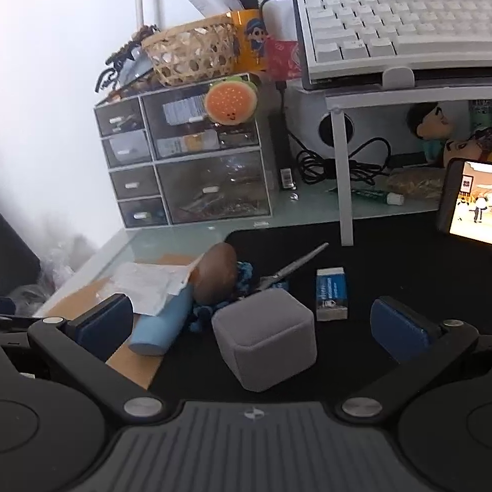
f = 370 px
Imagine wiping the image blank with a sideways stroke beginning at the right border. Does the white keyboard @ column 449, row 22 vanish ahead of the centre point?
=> Yes
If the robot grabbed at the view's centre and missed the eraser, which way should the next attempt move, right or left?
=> Right
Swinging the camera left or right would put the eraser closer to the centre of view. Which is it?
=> Right
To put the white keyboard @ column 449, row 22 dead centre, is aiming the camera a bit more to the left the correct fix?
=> No
